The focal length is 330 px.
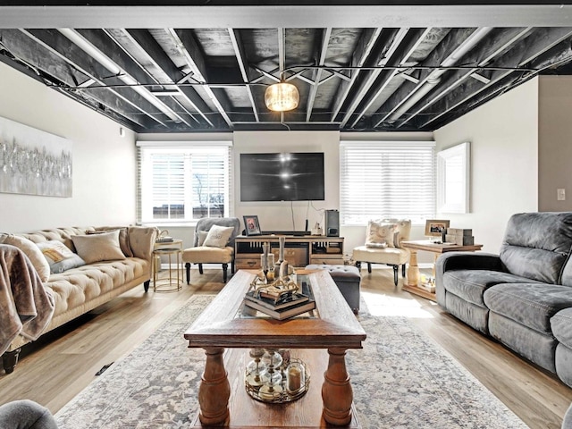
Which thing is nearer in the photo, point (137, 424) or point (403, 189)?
point (137, 424)

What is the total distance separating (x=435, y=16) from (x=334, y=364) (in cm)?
216

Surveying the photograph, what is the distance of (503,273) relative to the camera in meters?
3.02

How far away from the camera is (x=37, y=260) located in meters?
2.60

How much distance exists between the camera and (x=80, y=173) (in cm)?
421

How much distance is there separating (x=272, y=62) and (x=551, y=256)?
3179mm

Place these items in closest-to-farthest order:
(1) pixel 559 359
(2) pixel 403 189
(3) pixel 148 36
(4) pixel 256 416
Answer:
(4) pixel 256 416 → (1) pixel 559 359 → (3) pixel 148 36 → (2) pixel 403 189

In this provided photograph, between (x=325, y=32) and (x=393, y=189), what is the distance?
3575 mm

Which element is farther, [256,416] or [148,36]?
[148,36]

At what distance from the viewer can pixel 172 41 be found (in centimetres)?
308

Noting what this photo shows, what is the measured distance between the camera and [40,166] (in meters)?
3.45

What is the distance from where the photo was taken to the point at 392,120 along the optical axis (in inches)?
213

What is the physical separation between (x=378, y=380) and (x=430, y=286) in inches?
91.1

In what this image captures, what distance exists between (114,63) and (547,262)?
13.9 ft

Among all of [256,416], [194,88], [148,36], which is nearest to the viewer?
[256,416]

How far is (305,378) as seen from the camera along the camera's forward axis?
5.41 feet

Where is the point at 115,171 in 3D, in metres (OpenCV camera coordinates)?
(-2.63, -0.67, 5.03)

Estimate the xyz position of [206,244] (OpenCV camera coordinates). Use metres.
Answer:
(-1.19, 0.45, 4.90)

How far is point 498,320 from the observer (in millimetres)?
2451

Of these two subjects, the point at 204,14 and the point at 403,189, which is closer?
the point at 204,14

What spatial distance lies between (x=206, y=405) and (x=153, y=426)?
1.38ft

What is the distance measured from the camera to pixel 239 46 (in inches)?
115

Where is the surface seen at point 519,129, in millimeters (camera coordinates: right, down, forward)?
(2626, -959, 3660)
